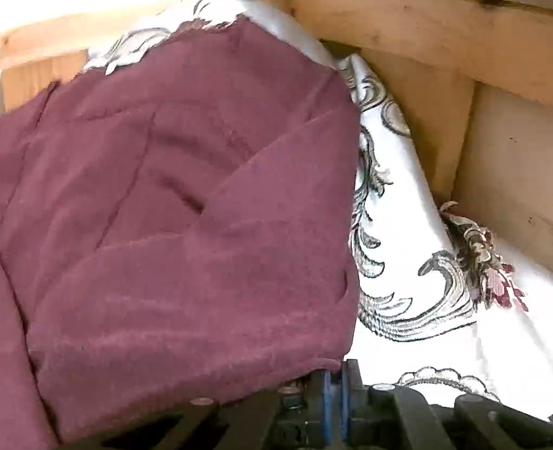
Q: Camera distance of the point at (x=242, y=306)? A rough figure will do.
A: It's roughly 0.19 m from the lens.
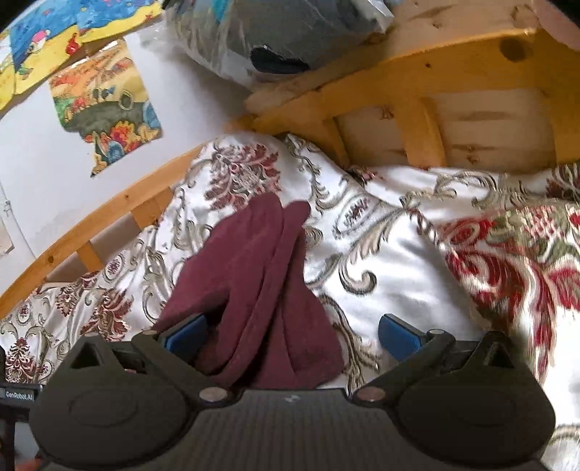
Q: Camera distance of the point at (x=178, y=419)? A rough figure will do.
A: It's roughly 0.05 m from the lens.
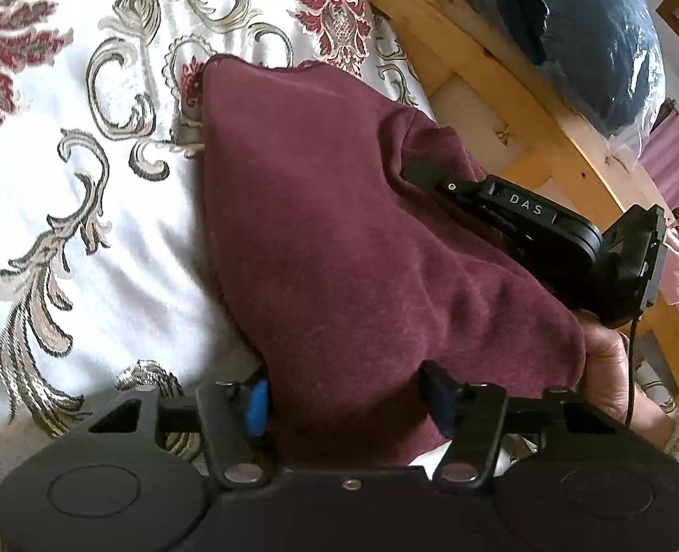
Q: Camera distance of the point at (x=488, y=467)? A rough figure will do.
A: It's roughly 0.06 m from the lens.
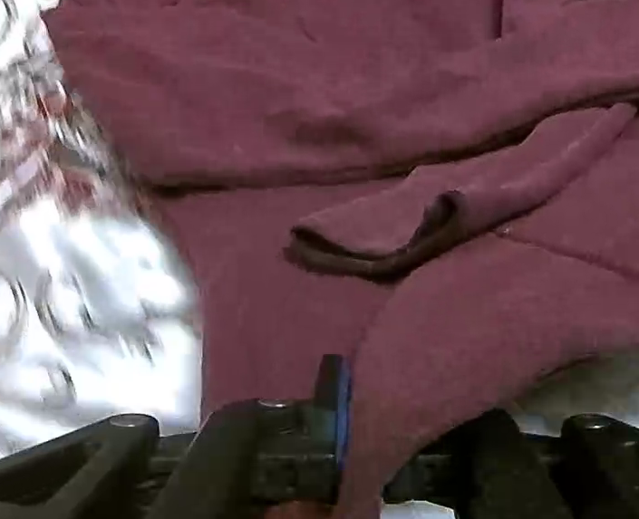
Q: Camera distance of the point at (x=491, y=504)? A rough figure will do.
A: It's roughly 0.08 m from the lens.
